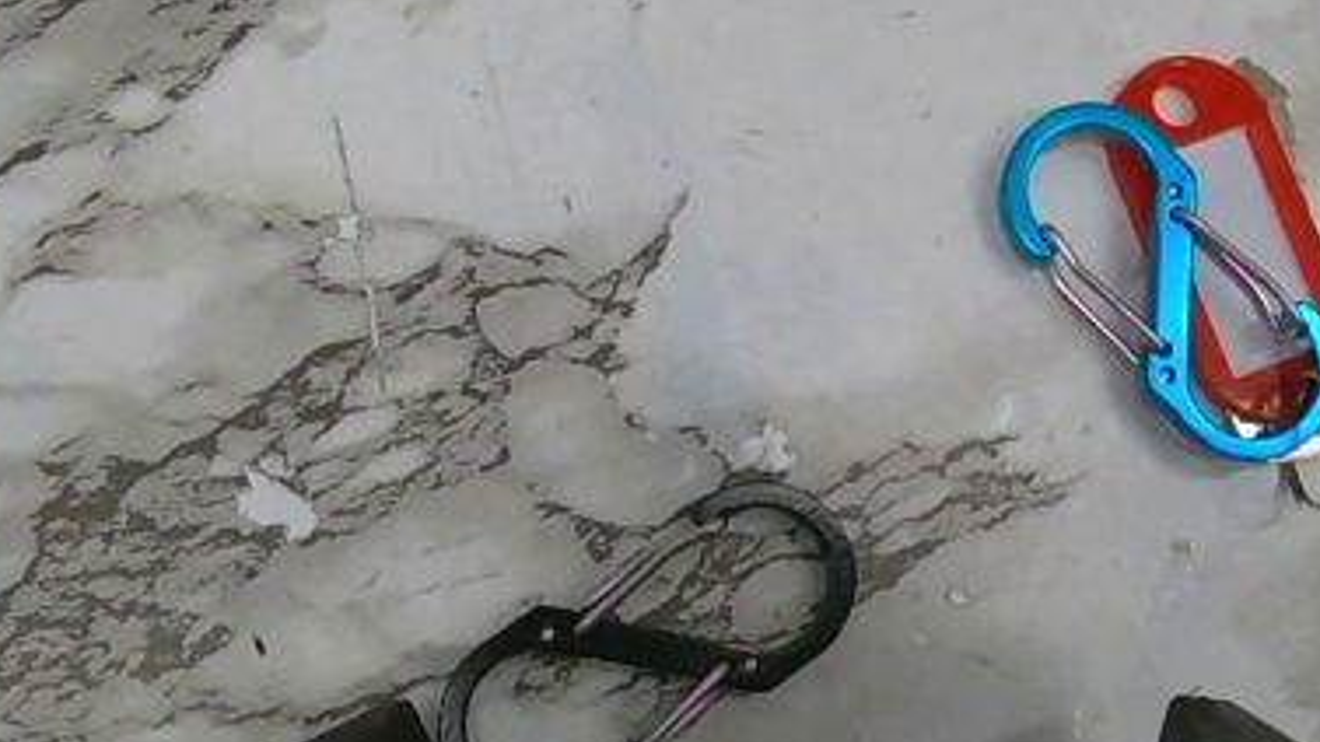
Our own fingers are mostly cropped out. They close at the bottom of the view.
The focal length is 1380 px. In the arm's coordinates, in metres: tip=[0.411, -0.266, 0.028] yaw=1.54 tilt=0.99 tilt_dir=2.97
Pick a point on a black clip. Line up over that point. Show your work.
Black clip: at (572, 631)
Where the gripper would land: (775, 729)
Gap right in the picture ≈ -0.024 m
Gap up in the picture ≈ 0.011 m
Picture right, in the arm's axes = (cos(yaw), sin(yaw)) = (cos(1.54), sin(1.54)) = (0.031, 1.000)
Picture up, in the arm's axes = (-sin(yaw), cos(yaw)) = (-1.000, 0.031)
Move = gap right * picture right + gap up * picture up = -0.024 * (0.031, 1.000) + 0.011 * (-1.000, 0.031) = (-0.012, -0.024) m
Target = tip + move = (0.411, -0.266) + (-0.012, -0.024) = (0.399, -0.290) m
Distance to move = sqrt((-0.012)^2 + (-0.024)^2) = 0.027 m
Already lined up (within 0.02 m)? 0.027 >= 0.02, so no
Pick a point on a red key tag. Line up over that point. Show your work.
Red key tag: at (1185, 96)
Where the gripper would land: (775, 729)
Gap right in the picture ≈ 0.052 m
Gap up in the picture ≈ 0.081 m
Picture right, in the arm's axes = (cos(yaw), sin(yaw)) = (cos(1.54), sin(1.54)) = (0.031, 1.000)
Picture up, in the arm's axes = (-sin(yaw), cos(yaw)) = (-1.000, 0.031)
Move = gap right * picture right + gap up * picture up = 0.052 * (0.031, 1.000) + 0.081 * (-1.000, 0.031) = (-0.079, 0.055) m
Target = tip + move = (0.411, -0.266) + (-0.079, 0.055) = (0.332, -0.211) m
Distance to move = sqrt((-0.079)^2 + 0.055^2) = 0.096 m
Already lined up (within 0.02 m)? 0.096 >= 0.02, so no
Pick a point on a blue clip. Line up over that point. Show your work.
Blue clip: at (1164, 341)
Where the gripper would land: (775, 729)
Gap right in the picture ≈ 0.046 m
Gap up in the picture ≈ 0.046 m
Picture right, in the arm's axes = (cos(yaw), sin(yaw)) = (cos(1.54), sin(1.54)) = (0.031, 1.000)
Picture up, in the arm's axes = (-sin(yaw), cos(yaw)) = (-1.000, 0.031)
Move = gap right * picture right + gap up * picture up = 0.046 * (0.031, 1.000) + 0.046 * (-1.000, 0.031) = (-0.045, 0.047) m
Target = tip + move = (0.411, -0.266) + (-0.045, 0.047) = (0.366, -0.219) m
Distance to move = sqrt((-0.045)^2 + 0.047^2) = 0.065 m
Already lined up (within 0.02 m)? 0.065 >= 0.02, so no
